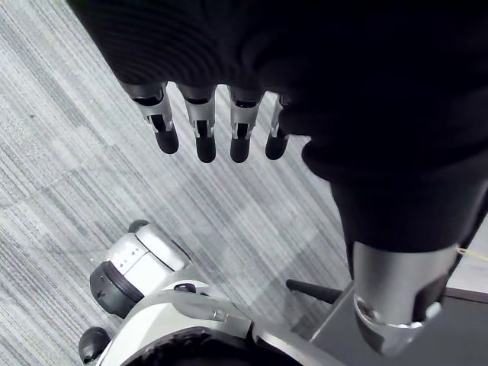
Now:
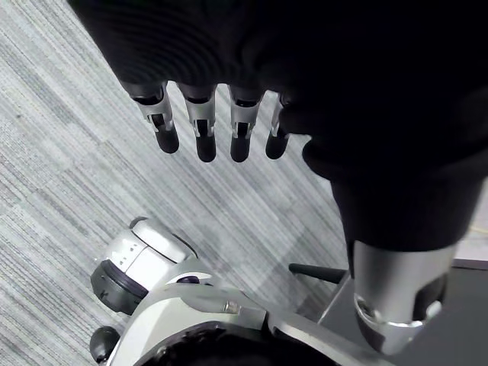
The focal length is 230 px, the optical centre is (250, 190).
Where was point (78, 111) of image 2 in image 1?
[89, 115]
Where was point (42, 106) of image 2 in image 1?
[55, 108]
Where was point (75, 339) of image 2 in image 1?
[64, 338]
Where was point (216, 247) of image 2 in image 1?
[213, 257]
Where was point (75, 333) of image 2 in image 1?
[64, 332]
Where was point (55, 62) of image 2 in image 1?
[72, 67]
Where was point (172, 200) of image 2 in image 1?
[172, 206]
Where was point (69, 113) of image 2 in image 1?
[80, 117]
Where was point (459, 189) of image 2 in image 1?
on the gripper
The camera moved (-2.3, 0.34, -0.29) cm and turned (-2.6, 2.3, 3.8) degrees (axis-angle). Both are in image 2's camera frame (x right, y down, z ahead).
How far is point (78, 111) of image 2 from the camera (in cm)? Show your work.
In image 1: (89, 115)
Lens distortion: small
With the camera's turn undone = (89, 115) rotated by (2.6, -2.3, -3.8) degrees = (67, 113)
Disparity in x = 67 − 78 = -11 px
Pixels from centre = 67 − 250 = -183 px
Depth = (focal length × move right − pixels from centre × move ahead) ÷ disparity = (230 × (-2.3) − (-183) × (-0.29)) ÷ (-11) = (-529 − 53.07) ÷ (-11) = -582.07 ÷ (-11) = 52.9 cm
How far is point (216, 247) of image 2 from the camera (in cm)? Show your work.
In image 1: (213, 257)
Lens distortion: small
With the camera's turn undone = (213, 257) rotated by (2.6, -2.3, -3.8) degrees = (208, 249)
Disparity in x = 208 − 216 = -8 px, too small to triangulate
Depth by eye ≈ 64.3 cm
